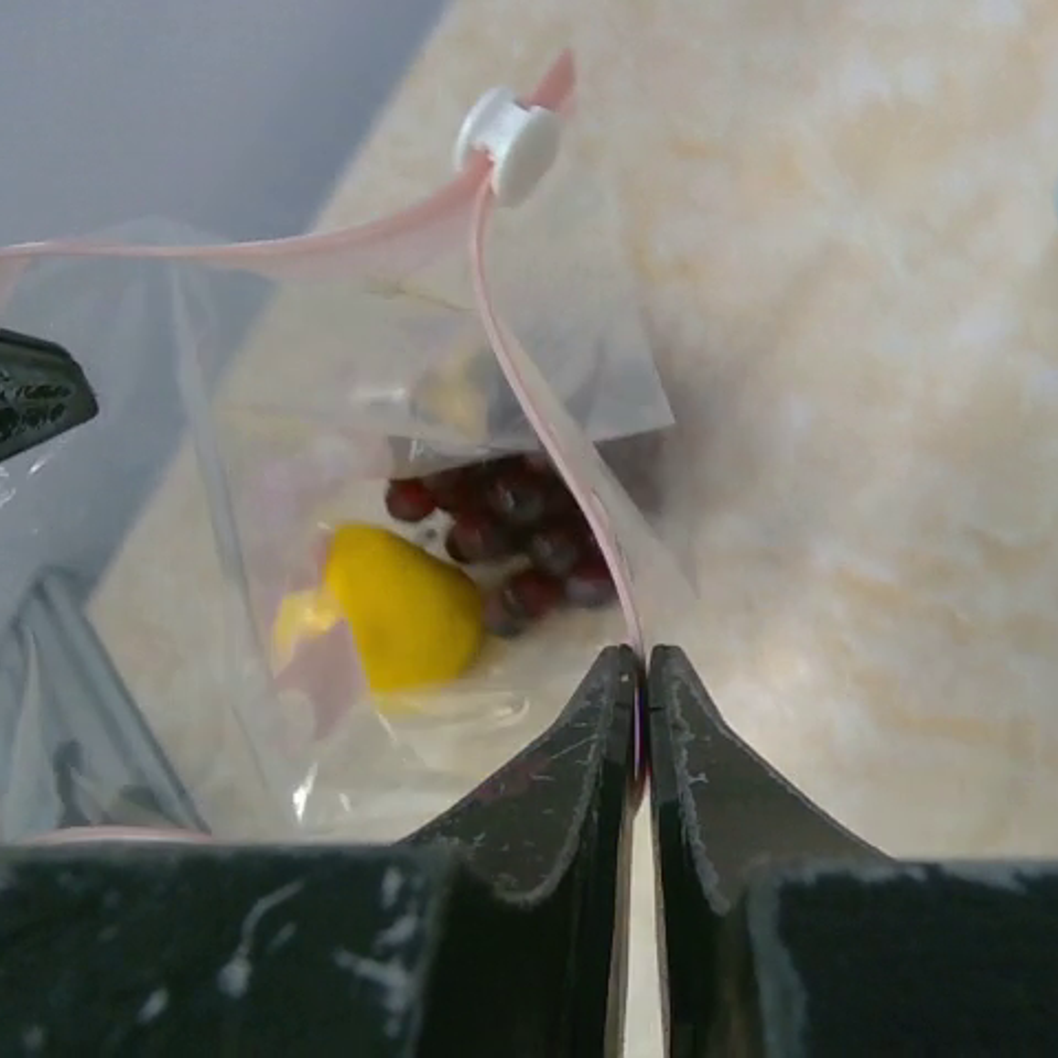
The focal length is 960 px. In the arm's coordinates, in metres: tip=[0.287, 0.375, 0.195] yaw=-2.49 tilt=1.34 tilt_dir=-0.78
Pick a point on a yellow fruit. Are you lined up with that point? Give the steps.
Yellow fruit: pixel (397, 607)
Spot straight below the gripper: (956, 810)
Error right in the image ≈ -0.191 m
Error up in the image ≈ 0.086 m
Image right, in the arm's axes = (cos(yaw), sin(yaw)) = (cos(-2.49), sin(-2.49)) = (-0.795, -0.606)
Image up, in the arm's axes = (-sin(yaw), cos(yaw)) = (0.606, -0.795)
Move = error right × image right + error up × image up = -0.191 × (-0.795, -0.606) + 0.086 × (0.606, -0.795) = (0.204, 0.047) m
New position = tip + move = (0.287, 0.375) + (0.204, 0.047) = (0.491, 0.422) m
Distance to move = √(0.204² + 0.047²) = 0.209 m
Lined up (within 0.02 m)? 0.209 ≥ 0.02, so no
